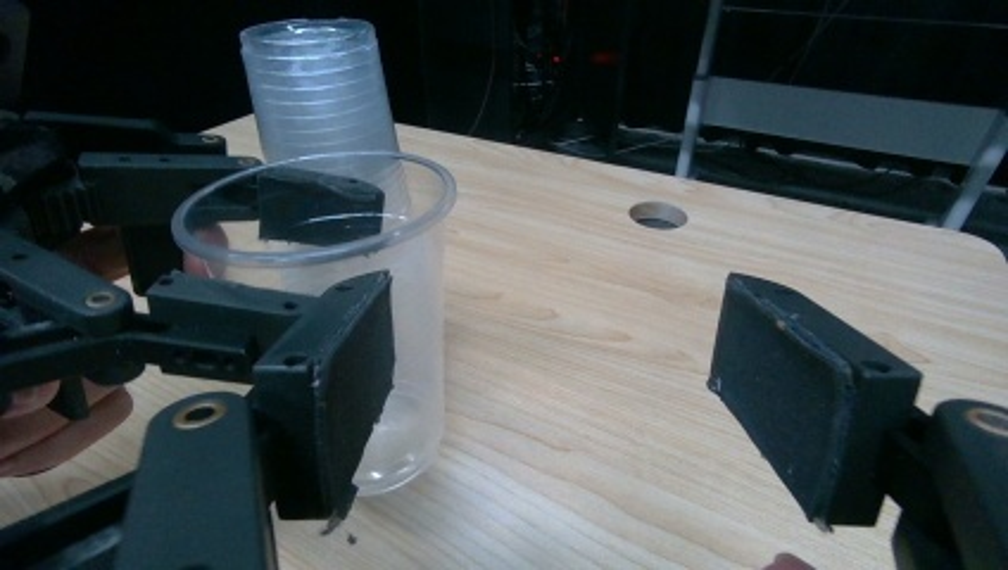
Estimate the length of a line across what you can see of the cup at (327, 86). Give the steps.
Physical size ≈ 5.0 cm
Endpoints: (252, 102), (382, 76)
Size in the image = √((382 − 252)² + (102 − 76)²) = 133 px
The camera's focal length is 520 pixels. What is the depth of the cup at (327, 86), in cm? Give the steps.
Distance = focal length × physical size ÷ size in the image = 520 × 5.0 ÷ 133 = 19.5 cm
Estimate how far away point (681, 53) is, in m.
1.95
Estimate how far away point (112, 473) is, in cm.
25.0
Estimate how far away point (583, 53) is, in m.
2.05
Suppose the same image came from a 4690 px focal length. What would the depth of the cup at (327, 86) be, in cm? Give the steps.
Distance = focal length × physical size ÷ size in the image = 4690 × 5.0 ÷ 133 = 176.3 cm
